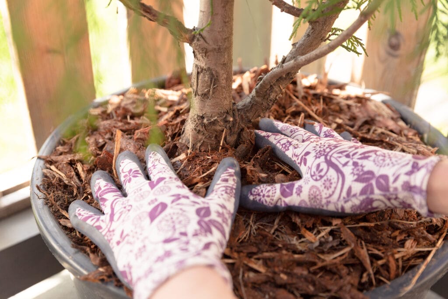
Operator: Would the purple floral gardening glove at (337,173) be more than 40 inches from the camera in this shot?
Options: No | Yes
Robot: No
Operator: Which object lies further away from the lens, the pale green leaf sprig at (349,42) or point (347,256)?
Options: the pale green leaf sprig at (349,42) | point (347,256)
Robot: the pale green leaf sprig at (349,42)
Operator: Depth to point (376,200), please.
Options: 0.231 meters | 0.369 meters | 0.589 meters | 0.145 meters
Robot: 0.589 meters
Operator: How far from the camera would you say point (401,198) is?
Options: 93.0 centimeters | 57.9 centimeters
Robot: 57.9 centimeters
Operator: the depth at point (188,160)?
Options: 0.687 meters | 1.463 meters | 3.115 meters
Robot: 0.687 meters
